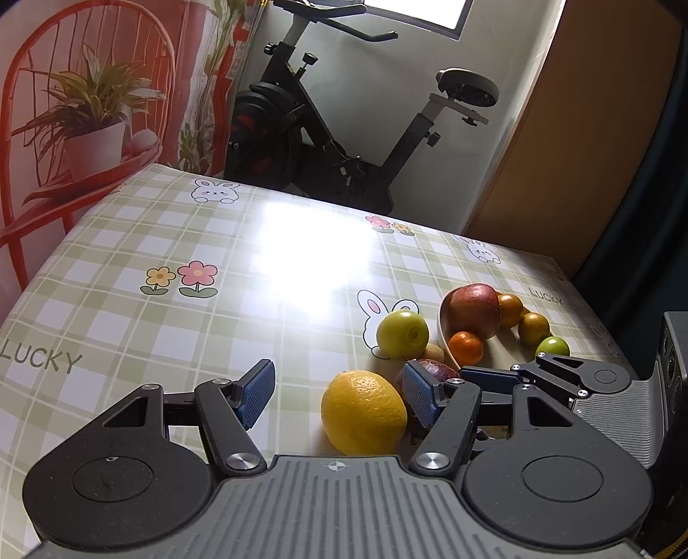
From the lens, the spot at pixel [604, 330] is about 18.8 inches away.
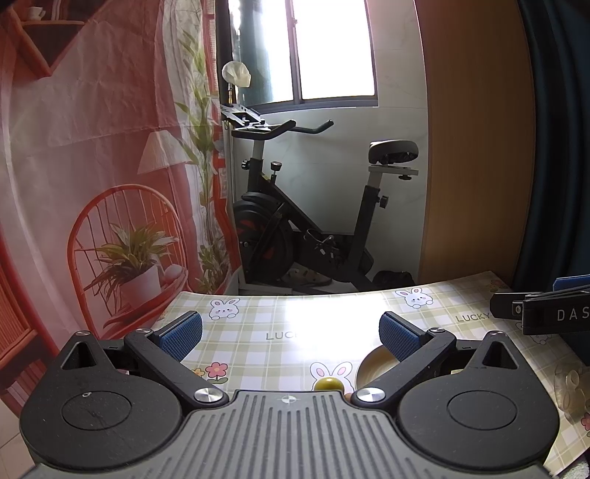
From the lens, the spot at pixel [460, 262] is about 27.8 inches away.
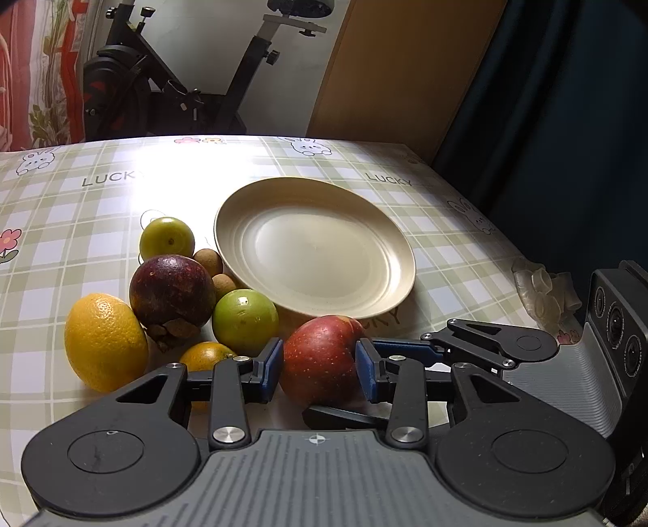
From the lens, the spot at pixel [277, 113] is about 48.4 inches away.
